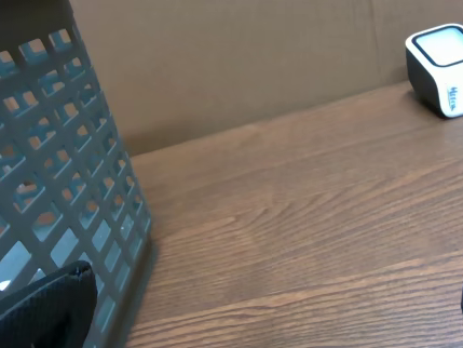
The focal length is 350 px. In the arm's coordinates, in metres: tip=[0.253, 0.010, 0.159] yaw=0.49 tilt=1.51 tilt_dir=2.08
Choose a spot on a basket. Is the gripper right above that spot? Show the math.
Basket: at (36, 202)
Spot straight below the gripper: below the picture
Gap right in the picture ~ -0.156 m
Gap up in the picture ~ 0.106 m
Picture right, in the arm's axes = (cos(yaw), sin(yaw)) = (cos(0.49), sin(0.49)) = (0.882, 0.471)
Picture up, in the arm's axes = (-sin(yaw), cos(yaw)) = (-0.471, 0.882)
Move = gap right * picture right + gap up * picture up = -0.156 * (0.882, 0.471) + 0.106 * (-0.471, 0.882) = (-0.188, 0.020) m
Goal = tip + move = (0.253, 0.010) + (-0.188, 0.020) = (0.065, 0.030) m
Distance to move = sqrt((-0.188)**2 + 0.020**2) = 0.189 m
Lined up (within 0.02 m)? 0.189 >= 0.02, so no
